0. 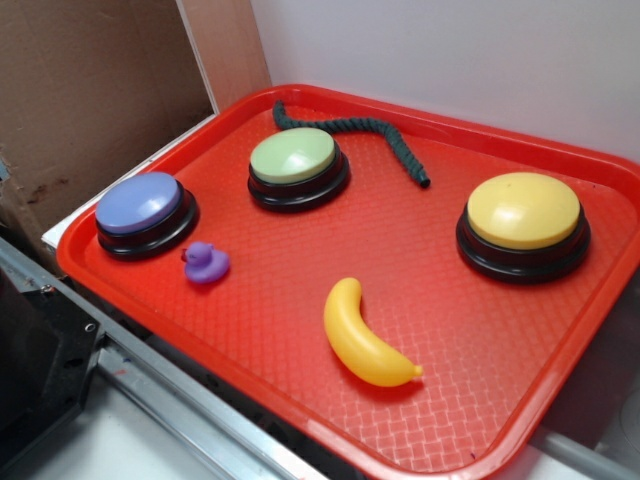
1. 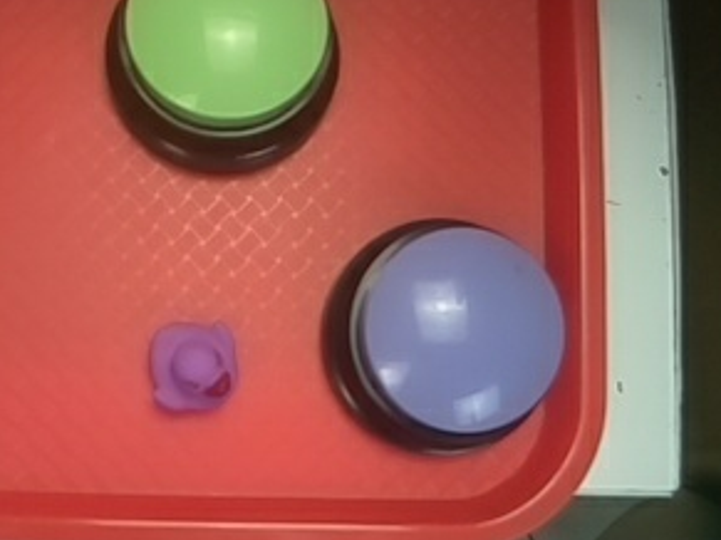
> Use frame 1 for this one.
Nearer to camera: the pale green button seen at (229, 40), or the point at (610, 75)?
the pale green button seen at (229, 40)
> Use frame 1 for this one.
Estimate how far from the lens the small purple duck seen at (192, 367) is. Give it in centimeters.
~28 centimeters
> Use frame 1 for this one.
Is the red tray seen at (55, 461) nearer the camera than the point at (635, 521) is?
yes
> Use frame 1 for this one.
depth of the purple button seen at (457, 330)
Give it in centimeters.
~29 centimeters
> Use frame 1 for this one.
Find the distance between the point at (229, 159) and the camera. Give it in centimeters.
~31 centimeters
